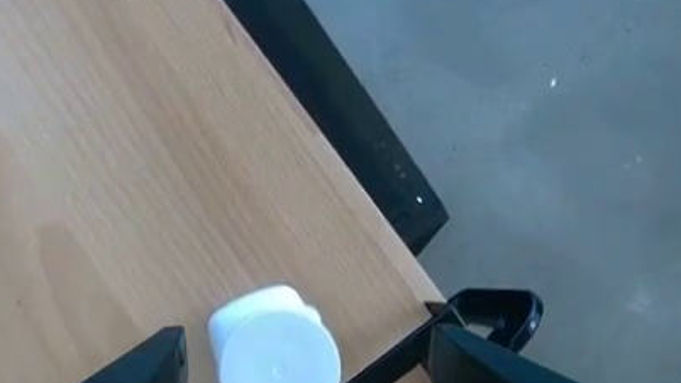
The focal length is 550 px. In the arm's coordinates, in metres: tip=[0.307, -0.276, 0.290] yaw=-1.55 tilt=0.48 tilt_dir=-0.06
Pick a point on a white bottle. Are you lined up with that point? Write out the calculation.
White bottle: at (275, 360)
Where the gripper would land: (289, 337)
Gap right in the picture ~ -0.004 m
Gap up in the picture ~ -0.007 m
Picture right, in the arm's axes = (cos(yaw), sin(yaw)) = (cos(-1.55), sin(-1.55)) = (0.021, -1.000)
Picture up, in the arm's axes = (-sin(yaw), cos(yaw)) = (1.000, 0.021)
Move = gap right * picture right + gap up * picture up = -0.004 * (0.021, -1.000) + (-0.007) * (1.000, 0.021) = (-0.007, 0.004) m
New position = tip + move = (0.307, -0.276) + (-0.007, 0.004) = (0.300, -0.272) m
Distance to move = sqrt((-0.007)**2 + 0.004**2) = 0.008 m
Lined up (within 0.02 m)? 0.008 < 0.02, so yes
